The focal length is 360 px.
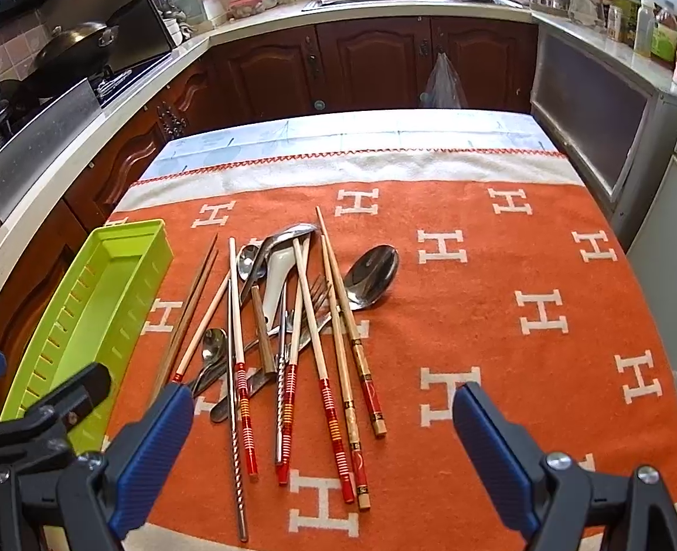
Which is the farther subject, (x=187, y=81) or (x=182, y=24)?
(x=182, y=24)

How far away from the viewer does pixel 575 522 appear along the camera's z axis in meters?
0.051

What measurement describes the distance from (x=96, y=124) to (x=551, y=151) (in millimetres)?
778

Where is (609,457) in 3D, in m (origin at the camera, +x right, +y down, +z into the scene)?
(0.203, 0.131, 0.182)

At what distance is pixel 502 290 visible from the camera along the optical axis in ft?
0.961

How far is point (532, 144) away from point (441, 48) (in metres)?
0.749

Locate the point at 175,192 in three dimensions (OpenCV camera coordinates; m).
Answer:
(-0.232, -0.120, 0.466)

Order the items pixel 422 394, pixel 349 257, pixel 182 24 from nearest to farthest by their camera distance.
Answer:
1. pixel 422 394
2. pixel 349 257
3. pixel 182 24

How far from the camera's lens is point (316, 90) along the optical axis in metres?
1.106

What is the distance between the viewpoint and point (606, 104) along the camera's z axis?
611mm

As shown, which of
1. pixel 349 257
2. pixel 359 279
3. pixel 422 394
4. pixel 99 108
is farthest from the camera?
pixel 99 108

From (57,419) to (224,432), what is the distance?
0.534 feet

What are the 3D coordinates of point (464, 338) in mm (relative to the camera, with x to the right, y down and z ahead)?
(100, 49, 268)

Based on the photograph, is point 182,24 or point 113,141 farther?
point 182,24

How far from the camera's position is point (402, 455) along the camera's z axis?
21.8 centimetres

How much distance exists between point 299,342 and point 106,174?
0.559 metres

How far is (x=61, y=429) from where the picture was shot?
8.9 cm

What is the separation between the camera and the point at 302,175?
440mm

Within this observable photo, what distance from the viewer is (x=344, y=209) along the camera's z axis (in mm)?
386

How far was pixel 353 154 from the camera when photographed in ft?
1.503

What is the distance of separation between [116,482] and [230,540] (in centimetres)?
18.2

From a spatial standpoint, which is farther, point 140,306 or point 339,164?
point 339,164

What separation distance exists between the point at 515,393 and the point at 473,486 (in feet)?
0.249
